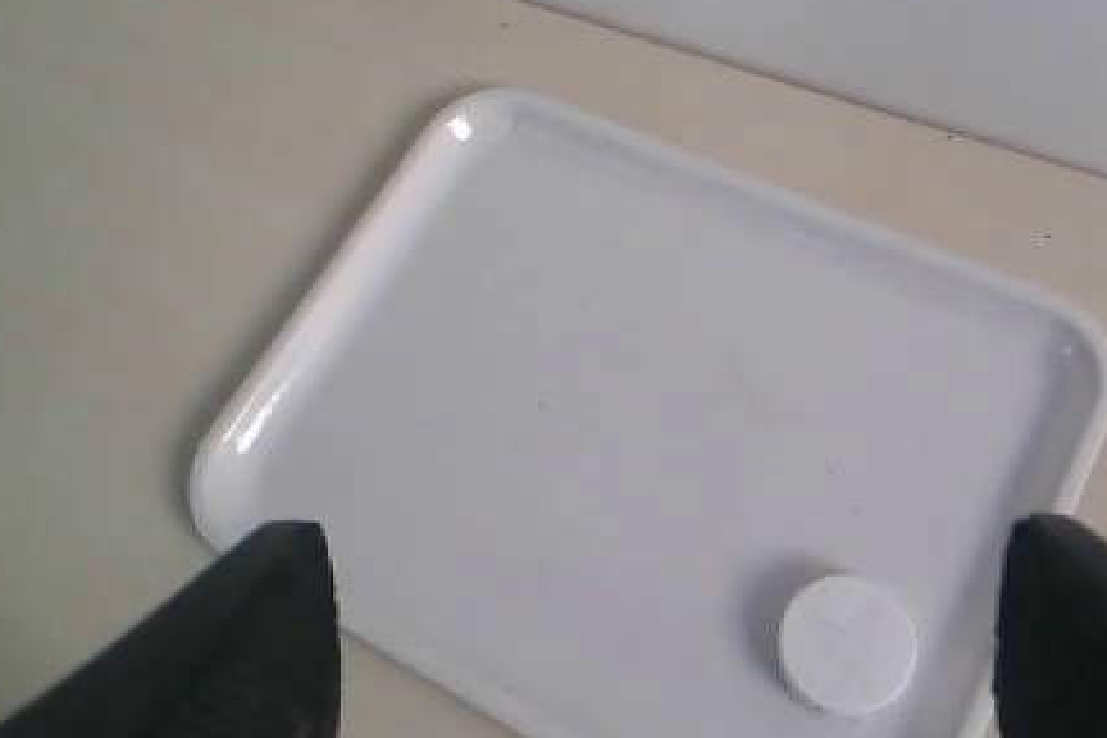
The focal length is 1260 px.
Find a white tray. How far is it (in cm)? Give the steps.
Pixel: (600, 388)
Endpoints: (520, 731), (816, 206)
Span in pixels = √((816 - 520)² + (731 - 206)²) = 603 px
Real span ≈ 19.5 cm
Depth = focal length × real span / span in pixels = 1260 × 19.5 / 603 = 40.7 cm
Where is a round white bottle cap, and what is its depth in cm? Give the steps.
Pixel: (846, 629)
Endpoints: (848, 575), (848, 716)
Span in pixels = 716 - 575 = 141 px
Real span ≈ 3.9 cm
Depth = focal length × real span / span in pixels = 1260 × 3.9 / 141 = 34.9 cm
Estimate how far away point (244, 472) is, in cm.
43.1
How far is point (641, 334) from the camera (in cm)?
43.3
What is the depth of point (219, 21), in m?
0.536
